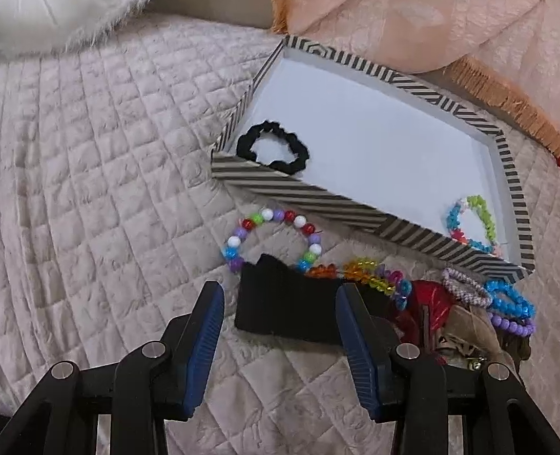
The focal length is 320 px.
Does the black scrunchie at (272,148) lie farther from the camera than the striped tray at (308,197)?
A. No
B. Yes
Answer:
B.
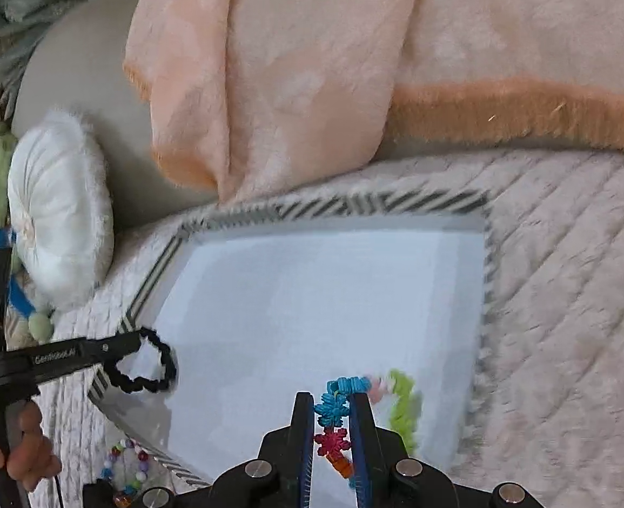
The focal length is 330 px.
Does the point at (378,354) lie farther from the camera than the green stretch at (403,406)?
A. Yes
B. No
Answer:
A.
